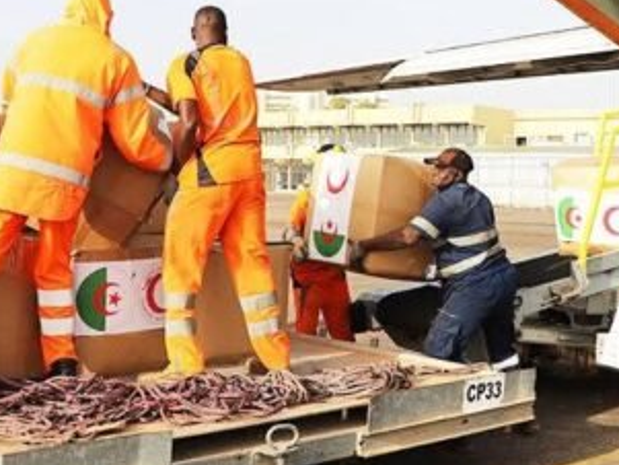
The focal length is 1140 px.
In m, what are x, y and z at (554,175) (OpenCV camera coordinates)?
(1.74, -0.40, 7.96)

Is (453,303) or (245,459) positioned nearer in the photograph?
(245,459)

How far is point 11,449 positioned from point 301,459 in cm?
119

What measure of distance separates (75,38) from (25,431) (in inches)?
66.4

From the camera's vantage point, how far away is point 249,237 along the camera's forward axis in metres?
5.44

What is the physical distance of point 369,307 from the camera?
762 cm

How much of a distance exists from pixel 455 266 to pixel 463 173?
1.79 feet

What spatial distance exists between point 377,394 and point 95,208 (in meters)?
1.53

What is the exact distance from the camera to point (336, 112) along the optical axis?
186ft

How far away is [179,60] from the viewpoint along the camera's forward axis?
5.50 m

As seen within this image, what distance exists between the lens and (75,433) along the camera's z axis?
4223 millimetres

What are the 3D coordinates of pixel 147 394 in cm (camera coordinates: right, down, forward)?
(-66, 66, 473)

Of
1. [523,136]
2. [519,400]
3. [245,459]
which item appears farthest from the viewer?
[523,136]

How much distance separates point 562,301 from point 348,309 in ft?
4.54

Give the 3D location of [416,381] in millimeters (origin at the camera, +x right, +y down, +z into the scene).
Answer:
(520, 720, 5507)

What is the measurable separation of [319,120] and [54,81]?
52382mm

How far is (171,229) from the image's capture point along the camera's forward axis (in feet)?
17.4

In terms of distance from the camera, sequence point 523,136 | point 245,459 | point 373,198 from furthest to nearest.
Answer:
1. point 523,136
2. point 373,198
3. point 245,459

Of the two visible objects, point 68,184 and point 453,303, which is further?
point 453,303

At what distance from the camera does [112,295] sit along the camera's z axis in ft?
17.3

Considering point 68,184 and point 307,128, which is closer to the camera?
point 68,184

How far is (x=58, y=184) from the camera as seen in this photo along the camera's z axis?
15.5ft

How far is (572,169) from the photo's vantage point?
7.70 metres
